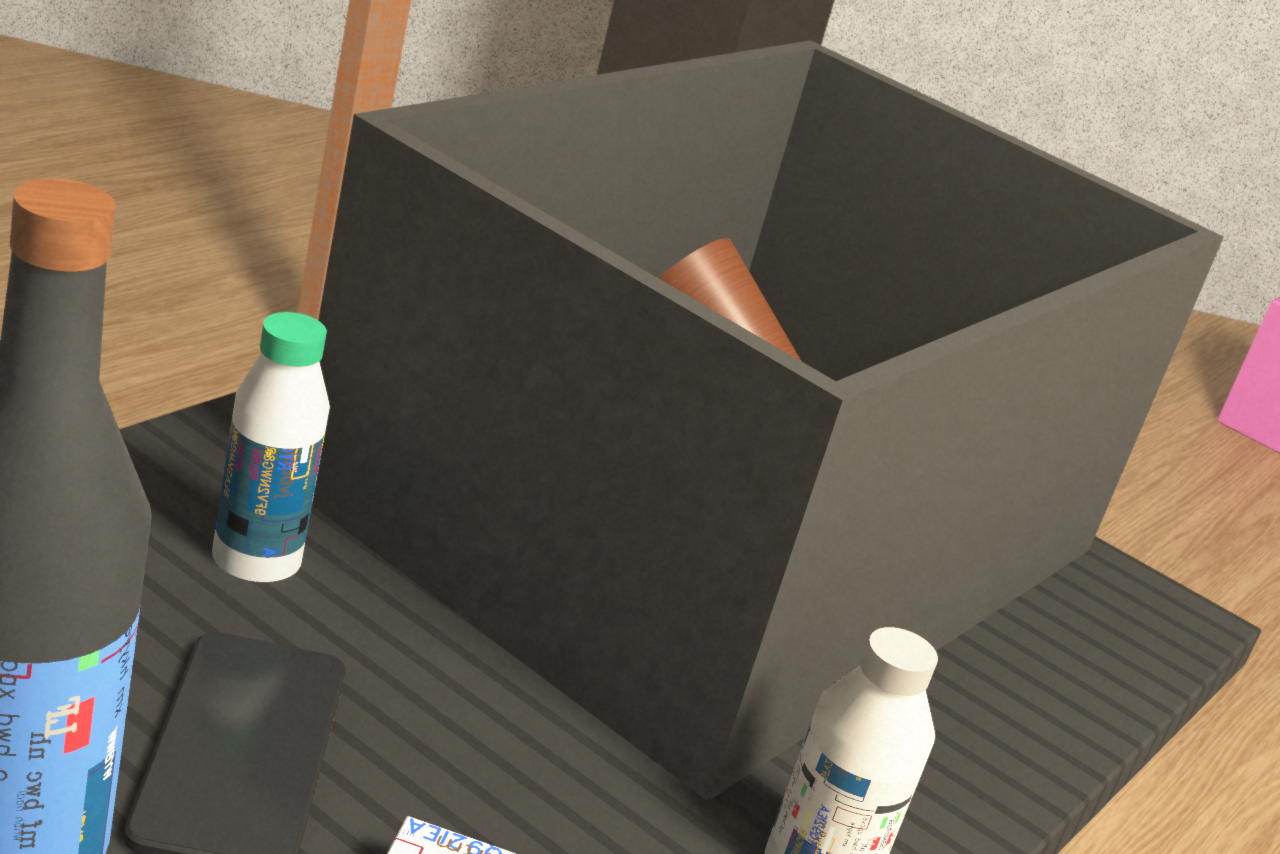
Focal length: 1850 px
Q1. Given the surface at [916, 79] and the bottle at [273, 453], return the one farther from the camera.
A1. The surface at [916, 79]

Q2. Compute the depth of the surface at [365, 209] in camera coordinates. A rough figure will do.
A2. 36 in

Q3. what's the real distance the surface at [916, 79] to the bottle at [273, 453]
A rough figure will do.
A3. 107 in

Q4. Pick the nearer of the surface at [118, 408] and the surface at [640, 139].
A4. The surface at [640, 139]

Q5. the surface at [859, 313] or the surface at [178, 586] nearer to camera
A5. The surface at [178, 586]

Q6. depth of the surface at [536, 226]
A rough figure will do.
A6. 33 in

